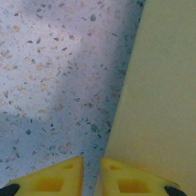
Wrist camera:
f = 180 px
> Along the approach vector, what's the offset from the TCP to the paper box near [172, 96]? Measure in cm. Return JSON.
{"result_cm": 2}
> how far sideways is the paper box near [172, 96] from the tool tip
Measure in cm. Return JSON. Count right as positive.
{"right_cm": 4}
